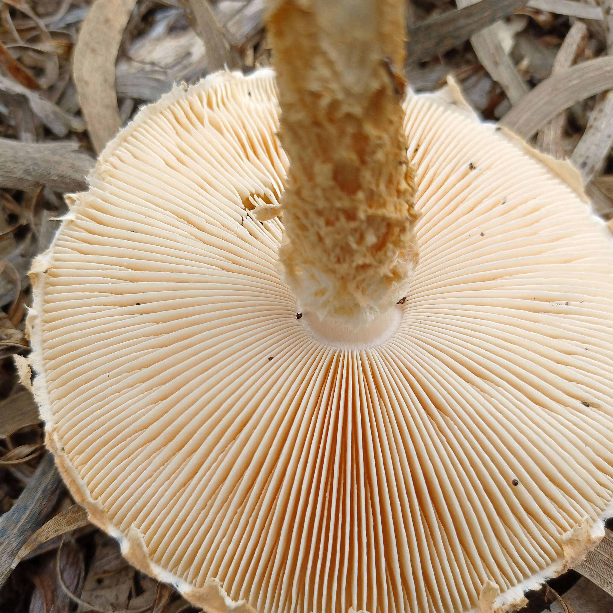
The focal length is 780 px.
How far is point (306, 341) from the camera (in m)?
0.100
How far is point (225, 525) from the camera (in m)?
0.094
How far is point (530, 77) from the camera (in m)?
0.151
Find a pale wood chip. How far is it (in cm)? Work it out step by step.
Pixel: (561, 64)
Edge pixels: (548, 154), (577, 21)
Size in the image = √((577 - 548)² + (154 - 21)²) = 136 px
Actual size ≈ 2.6 cm
Distance = focal length × actual size / size in the image = 780 × 2.6 / 136 = 14.9 cm
